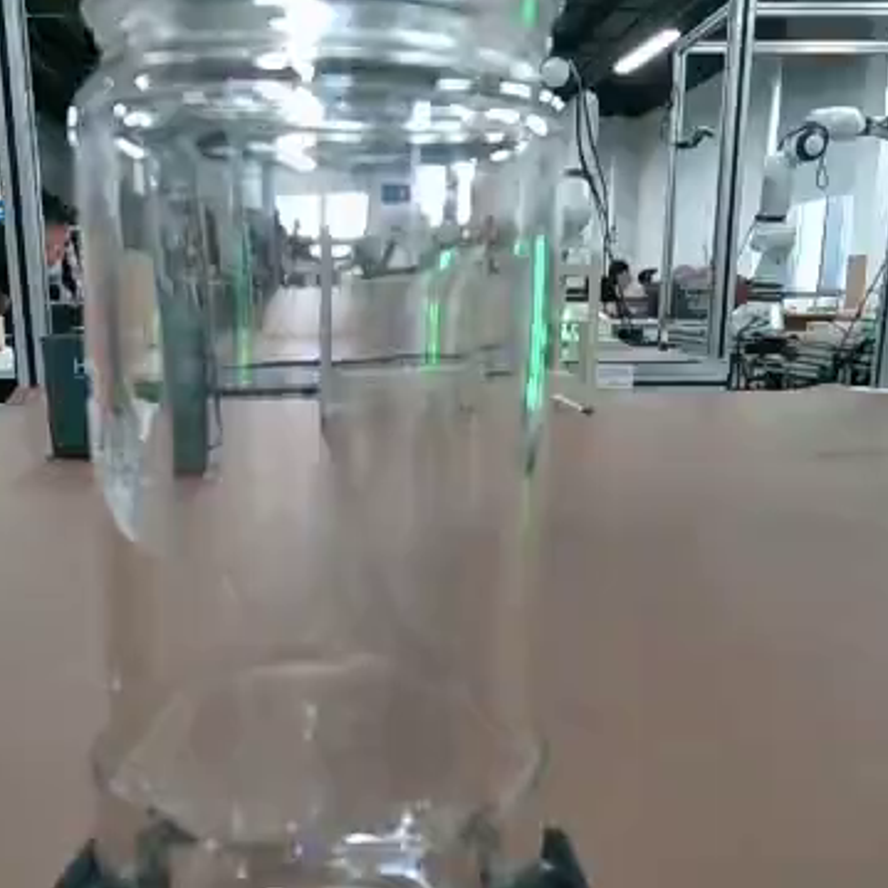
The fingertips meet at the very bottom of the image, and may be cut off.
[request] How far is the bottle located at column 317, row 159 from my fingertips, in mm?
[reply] From the end effector fingertips to the bottle located at column 317, row 159 it is 107 mm.
